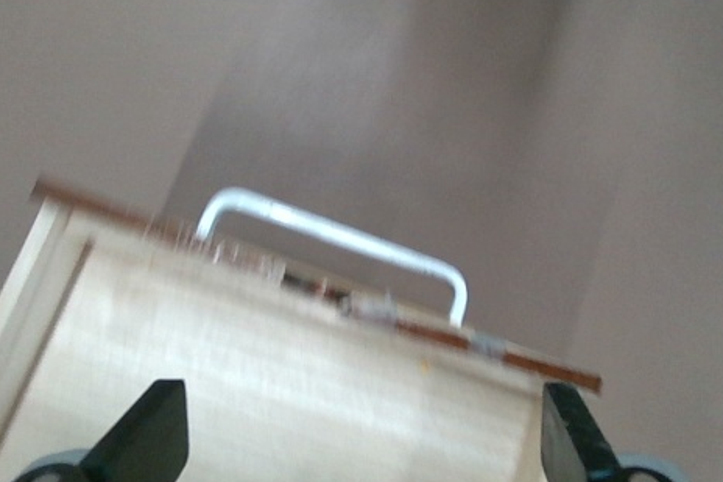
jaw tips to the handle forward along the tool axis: 335 mm
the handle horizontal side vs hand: left
